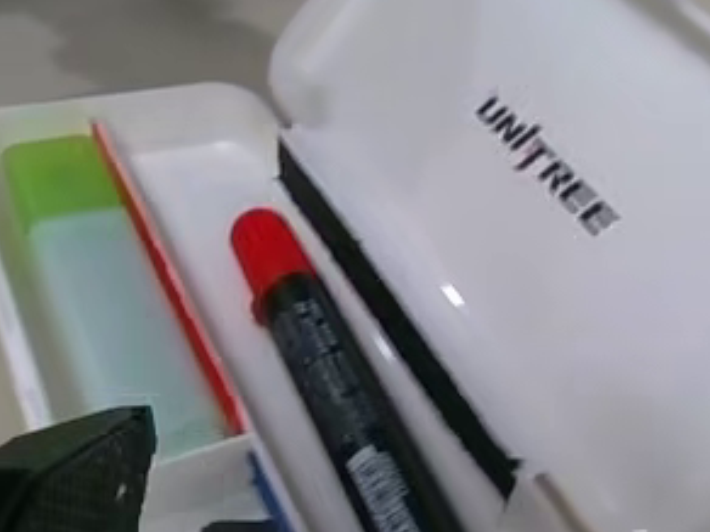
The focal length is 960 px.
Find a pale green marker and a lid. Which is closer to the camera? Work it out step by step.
Pale green marker: pixel (122, 346), depth ≈ 23.2 cm
Lid: pixel (630, 234), depth ≈ 20.5 cm
Compare the depths: 20.5 < 23.2
Answer: lid
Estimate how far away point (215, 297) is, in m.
0.252
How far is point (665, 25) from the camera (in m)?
0.209
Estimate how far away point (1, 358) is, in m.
0.239
